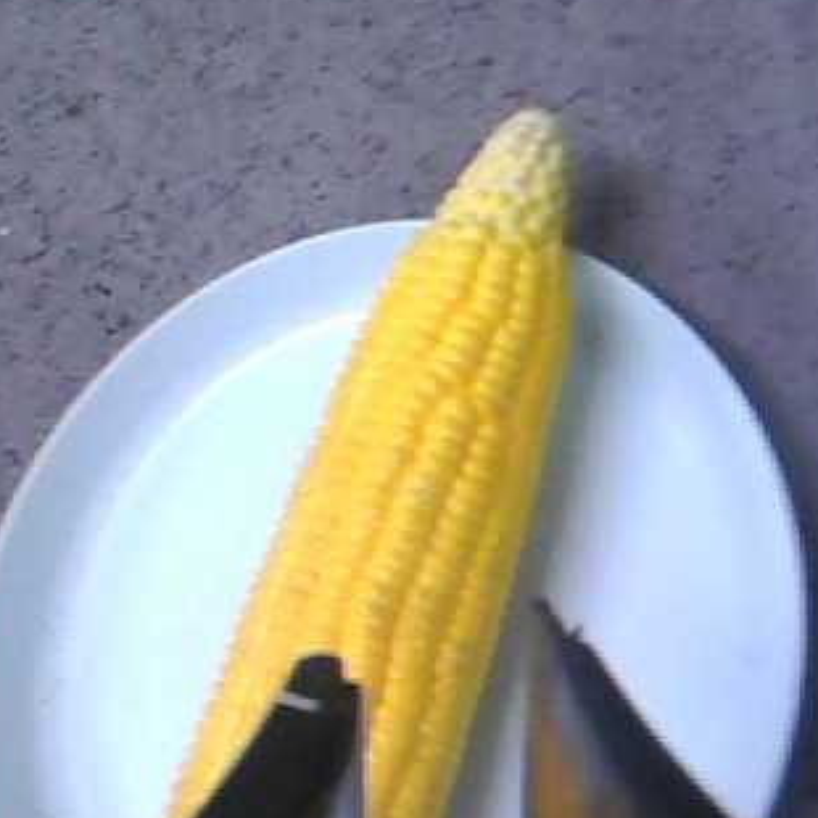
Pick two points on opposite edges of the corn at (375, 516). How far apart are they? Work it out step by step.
Actual size ≈ 4.6 cm
Edge pixels: (296, 487), (516, 568)
Size in the image = √((516 − 296)² + (568 − 487)²) = 234 px
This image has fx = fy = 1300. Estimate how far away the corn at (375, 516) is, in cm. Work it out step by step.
Distance = focal length × actual size / size in the image = 1300 × 4.6 / 234 = 25.6 cm
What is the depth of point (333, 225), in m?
0.328
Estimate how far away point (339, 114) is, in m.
0.341
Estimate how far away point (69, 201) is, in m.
0.362
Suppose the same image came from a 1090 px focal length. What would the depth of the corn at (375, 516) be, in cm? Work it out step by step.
Distance = focal length × actual size / size in the image = 1090 × 4.6 / 234 = 21.4 cm
